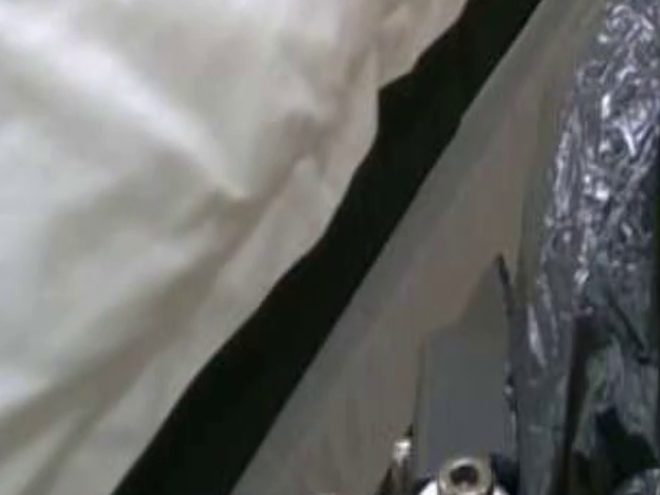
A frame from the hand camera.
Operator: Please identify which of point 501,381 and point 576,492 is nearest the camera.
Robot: Point 576,492
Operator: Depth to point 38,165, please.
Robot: 0.263 m
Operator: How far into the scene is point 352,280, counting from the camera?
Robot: 0.561 m
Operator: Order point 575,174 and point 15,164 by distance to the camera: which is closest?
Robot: Point 575,174
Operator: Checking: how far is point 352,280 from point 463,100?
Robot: 0.253 m
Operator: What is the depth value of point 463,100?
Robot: 0.737 m
